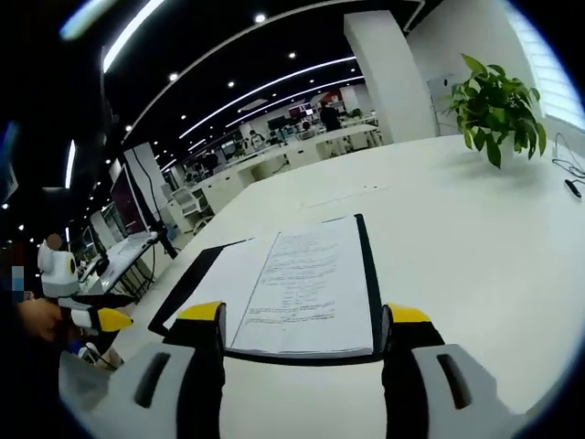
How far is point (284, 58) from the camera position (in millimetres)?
3312

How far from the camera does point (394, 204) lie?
40.5 centimetres

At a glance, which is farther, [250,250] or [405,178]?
[405,178]

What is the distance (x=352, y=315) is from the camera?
20.7 centimetres

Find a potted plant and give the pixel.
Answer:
(498, 110)

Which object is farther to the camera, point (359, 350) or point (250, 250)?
point (250, 250)

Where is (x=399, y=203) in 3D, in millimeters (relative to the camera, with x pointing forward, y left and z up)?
(401, -229, 48)

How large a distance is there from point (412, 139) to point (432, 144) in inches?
76.22

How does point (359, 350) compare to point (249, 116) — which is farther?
point (249, 116)

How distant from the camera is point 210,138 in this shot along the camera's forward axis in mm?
5315

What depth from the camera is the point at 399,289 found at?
222 mm

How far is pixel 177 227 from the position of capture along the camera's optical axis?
356.8cm

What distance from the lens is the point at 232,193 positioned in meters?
2.665

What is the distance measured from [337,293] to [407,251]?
132 mm

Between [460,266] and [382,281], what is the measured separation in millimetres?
123

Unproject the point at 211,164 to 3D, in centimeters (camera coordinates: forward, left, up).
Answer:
(471.8, 242.1, 165.1)

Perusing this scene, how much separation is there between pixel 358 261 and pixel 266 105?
21.291 feet

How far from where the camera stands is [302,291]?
0.275 metres
